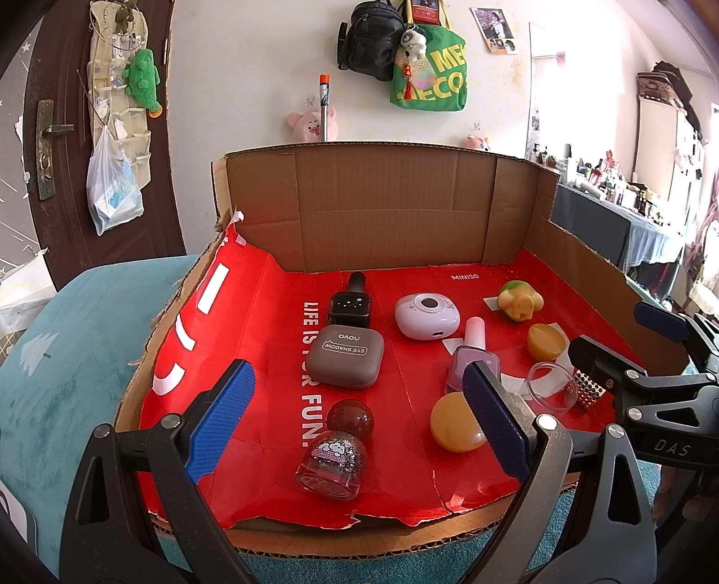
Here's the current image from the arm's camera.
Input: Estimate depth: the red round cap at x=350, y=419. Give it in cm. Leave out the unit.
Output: 13.2
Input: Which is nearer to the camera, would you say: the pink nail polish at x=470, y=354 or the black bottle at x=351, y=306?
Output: pink nail polish
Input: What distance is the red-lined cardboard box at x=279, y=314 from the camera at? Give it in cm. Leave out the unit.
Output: 23.5
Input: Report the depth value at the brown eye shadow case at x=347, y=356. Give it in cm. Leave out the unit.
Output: 17.5
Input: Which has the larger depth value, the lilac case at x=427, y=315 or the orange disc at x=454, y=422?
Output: lilac case
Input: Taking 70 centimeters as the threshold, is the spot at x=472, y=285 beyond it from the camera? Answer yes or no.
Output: no
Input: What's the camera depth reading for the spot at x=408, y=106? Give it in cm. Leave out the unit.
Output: 90.1
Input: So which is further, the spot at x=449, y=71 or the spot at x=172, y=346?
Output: spot at x=449, y=71
